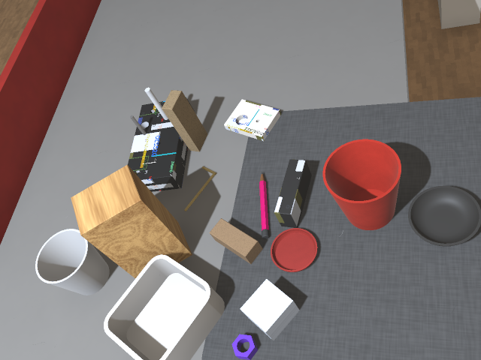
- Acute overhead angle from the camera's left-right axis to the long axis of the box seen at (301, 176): 72 deg
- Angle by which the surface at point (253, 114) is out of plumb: 90 deg
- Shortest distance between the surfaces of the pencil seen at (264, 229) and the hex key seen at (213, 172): 7.5 centimeters
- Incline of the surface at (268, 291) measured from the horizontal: 0 deg
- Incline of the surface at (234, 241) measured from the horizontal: 0 deg
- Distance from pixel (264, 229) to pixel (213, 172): 14.0 centimeters
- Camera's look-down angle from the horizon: 52 deg
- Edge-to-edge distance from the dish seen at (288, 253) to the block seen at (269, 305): 2.5 centimeters
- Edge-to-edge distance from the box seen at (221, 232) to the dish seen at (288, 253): 1.4 centimeters
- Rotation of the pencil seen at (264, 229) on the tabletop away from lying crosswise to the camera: 89 deg
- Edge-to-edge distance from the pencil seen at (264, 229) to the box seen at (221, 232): 1.1 centimeters
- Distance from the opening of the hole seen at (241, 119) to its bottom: 0.9 centimeters
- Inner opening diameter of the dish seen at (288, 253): 5.8 centimeters
